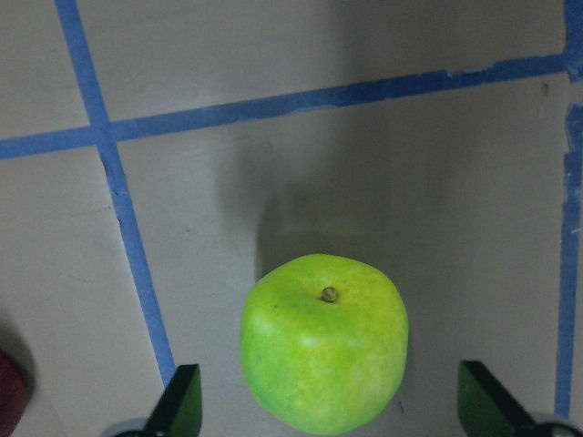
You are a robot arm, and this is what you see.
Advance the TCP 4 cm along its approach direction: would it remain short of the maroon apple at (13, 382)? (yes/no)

Yes.

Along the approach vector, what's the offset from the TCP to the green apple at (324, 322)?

1.5 cm.

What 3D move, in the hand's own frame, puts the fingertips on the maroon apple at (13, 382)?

Left by 17.5 cm, down by 4.6 cm and forward by 7.6 cm.

